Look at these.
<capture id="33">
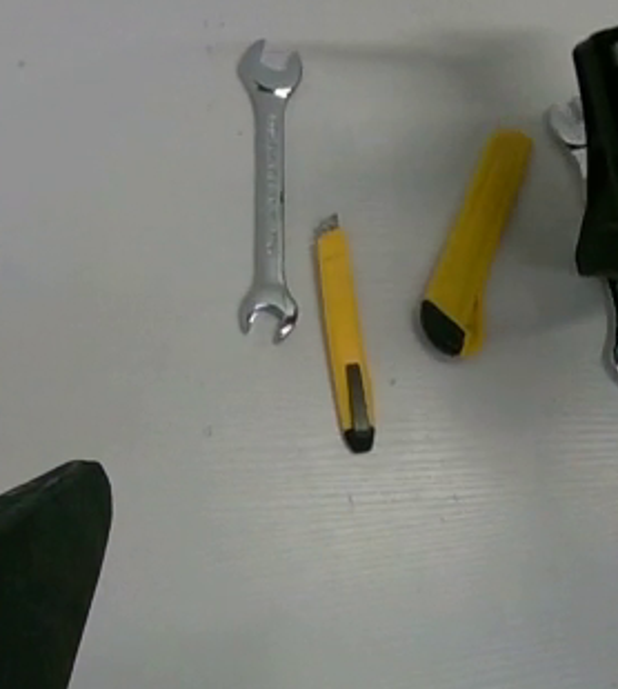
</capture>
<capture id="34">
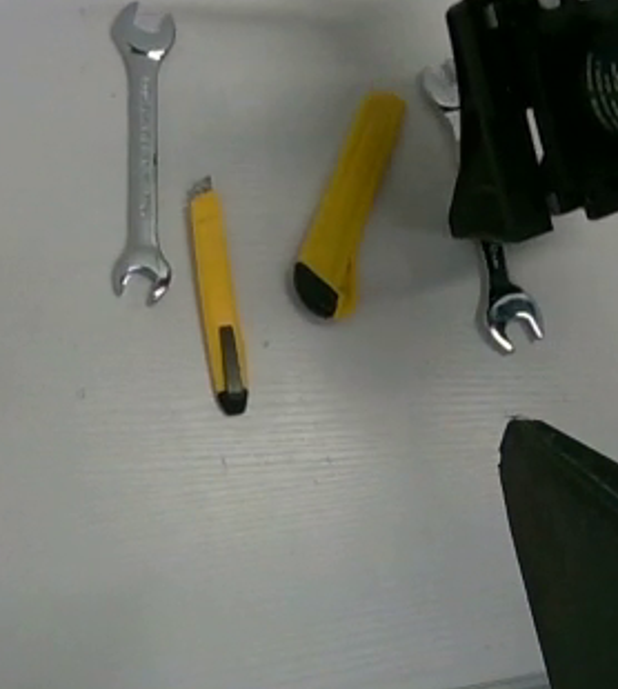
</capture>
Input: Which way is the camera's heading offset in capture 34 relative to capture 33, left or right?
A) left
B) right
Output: B) right
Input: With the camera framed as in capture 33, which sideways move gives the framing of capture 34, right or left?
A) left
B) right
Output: B) right
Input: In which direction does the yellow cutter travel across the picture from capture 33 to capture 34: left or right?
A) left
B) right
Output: A) left
